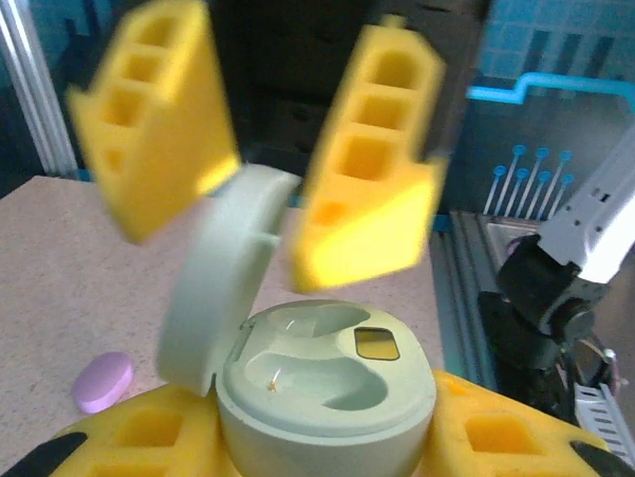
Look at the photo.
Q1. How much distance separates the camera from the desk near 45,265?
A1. 55.0 centimeters.

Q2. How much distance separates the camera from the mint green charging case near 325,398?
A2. 7.2 centimeters.

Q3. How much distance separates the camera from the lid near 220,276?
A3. 6.6 centimeters.

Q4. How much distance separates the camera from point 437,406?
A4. 7.5 centimeters.

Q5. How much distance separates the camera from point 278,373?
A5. 7.4 centimeters.

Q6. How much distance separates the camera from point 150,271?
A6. 55.4 centimeters.

